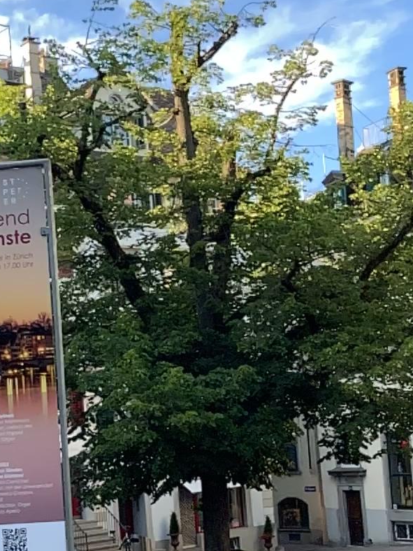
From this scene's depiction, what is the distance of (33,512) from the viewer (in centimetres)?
350

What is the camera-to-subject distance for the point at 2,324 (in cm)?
359

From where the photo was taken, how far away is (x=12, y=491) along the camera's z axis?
3.53m

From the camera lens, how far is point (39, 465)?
11.6 feet
